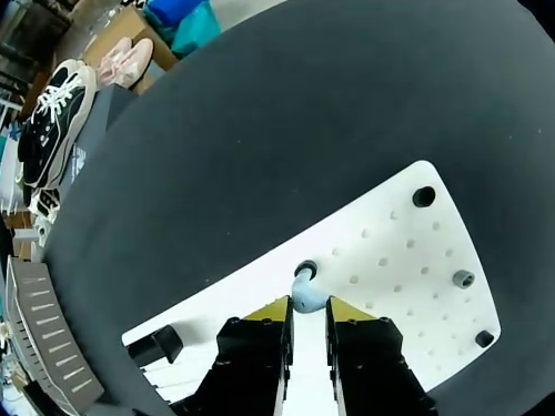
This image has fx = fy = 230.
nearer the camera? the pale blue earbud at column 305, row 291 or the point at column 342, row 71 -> The pale blue earbud at column 305, row 291, it seems.
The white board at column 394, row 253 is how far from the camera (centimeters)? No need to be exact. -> Close to 12 cm.
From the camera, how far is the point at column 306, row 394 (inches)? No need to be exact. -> 5 in, roughly.
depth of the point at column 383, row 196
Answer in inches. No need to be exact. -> 5 in or so.
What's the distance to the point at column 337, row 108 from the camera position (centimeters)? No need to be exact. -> The depth is 14 cm.
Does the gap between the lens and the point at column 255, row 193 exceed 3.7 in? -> Yes
